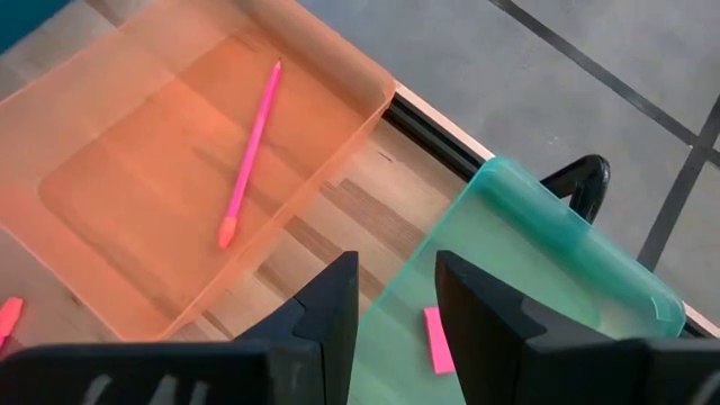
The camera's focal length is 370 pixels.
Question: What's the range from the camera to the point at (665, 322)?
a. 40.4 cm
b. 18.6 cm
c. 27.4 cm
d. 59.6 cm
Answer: c

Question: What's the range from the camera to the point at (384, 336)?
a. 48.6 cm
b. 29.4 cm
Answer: b

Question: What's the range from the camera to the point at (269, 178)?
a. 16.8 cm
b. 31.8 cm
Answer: b

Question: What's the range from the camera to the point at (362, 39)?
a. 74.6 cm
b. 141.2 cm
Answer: b

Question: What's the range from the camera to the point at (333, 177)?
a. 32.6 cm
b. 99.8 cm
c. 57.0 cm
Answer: a

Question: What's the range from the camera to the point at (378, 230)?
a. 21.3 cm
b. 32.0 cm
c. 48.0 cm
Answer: b

